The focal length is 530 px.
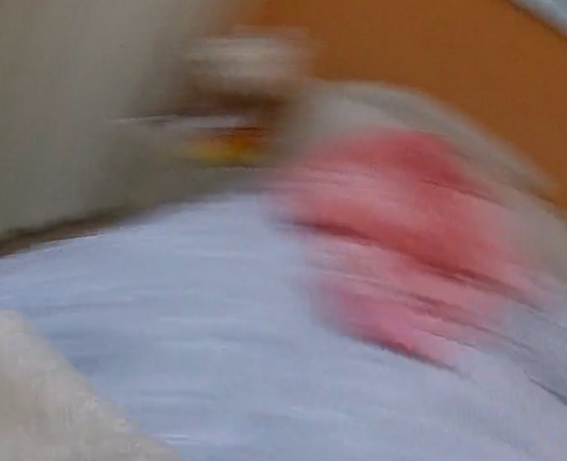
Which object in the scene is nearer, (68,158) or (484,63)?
(68,158)

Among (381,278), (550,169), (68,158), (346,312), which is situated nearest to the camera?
(346,312)

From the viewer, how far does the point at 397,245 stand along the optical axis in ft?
4.022

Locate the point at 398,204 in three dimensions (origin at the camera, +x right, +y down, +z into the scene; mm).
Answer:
(287, -73, 1297)

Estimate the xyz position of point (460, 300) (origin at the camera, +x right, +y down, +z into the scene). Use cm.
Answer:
(42.2, 14.6, 118.8)

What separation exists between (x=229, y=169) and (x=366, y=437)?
4.259 feet

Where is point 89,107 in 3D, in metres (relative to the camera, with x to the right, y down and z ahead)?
(-0.573, -0.402, 1.520)

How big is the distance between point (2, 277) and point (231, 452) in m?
0.271

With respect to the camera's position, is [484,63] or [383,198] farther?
[484,63]

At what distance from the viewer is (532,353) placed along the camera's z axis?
4.120 ft

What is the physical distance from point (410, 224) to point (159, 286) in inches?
31.84

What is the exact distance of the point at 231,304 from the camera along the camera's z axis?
649 millimetres

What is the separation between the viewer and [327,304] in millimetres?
836

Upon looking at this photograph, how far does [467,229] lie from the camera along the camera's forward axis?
1.338 m

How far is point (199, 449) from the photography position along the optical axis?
1.230 ft

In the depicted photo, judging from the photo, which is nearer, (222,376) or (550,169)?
(222,376)

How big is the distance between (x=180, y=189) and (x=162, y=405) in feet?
4.665

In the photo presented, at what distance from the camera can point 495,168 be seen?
170.5cm

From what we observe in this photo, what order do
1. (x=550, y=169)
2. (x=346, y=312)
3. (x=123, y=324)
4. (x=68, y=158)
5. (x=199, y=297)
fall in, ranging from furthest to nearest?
(x=550, y=169)
(x=68, y=158)
(x=346, y=312)
(x=199, y=297)
(x=123, y=324)

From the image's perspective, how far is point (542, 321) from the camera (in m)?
1.316

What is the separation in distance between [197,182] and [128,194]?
27.4 cm

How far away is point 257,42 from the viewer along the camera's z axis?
6.242 feet

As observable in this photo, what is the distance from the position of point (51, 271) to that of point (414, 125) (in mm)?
1310
